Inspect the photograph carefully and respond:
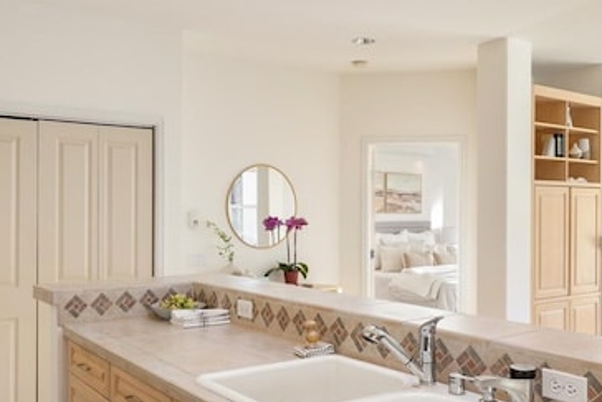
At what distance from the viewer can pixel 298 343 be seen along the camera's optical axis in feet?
7.50

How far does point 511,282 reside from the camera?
15.0 feet

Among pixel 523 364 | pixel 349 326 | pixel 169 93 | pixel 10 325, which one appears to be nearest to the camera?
pixel 523 364

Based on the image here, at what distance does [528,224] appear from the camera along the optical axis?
4.70m

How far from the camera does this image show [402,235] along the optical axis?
8.17 m

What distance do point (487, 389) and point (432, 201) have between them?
7.55m

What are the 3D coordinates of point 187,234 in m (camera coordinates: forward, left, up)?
(5.03, 0.92, -0.27)

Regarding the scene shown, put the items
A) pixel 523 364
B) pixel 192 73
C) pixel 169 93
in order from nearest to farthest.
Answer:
pixel 523 364, pixel 169 93, pixel 192 73

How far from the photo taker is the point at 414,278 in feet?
21.2

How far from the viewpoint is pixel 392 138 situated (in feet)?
19.1

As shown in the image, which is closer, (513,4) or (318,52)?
(513,4)

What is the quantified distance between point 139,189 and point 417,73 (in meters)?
2.88

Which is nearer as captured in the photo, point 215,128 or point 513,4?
point 513,4

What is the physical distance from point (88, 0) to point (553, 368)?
3360mm

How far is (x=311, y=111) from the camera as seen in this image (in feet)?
19.0

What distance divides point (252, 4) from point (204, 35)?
0.81 meters

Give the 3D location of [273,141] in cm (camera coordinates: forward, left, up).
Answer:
(555, 24, 52)

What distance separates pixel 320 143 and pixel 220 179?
1.10 metres

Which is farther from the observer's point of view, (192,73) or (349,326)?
(192,73)

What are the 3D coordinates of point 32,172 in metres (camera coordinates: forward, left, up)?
(3.77, 1.62, 0.17)

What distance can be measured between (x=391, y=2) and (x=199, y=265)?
2.50 metres

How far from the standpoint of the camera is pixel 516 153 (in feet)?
15.1

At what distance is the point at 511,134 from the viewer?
4.58 m
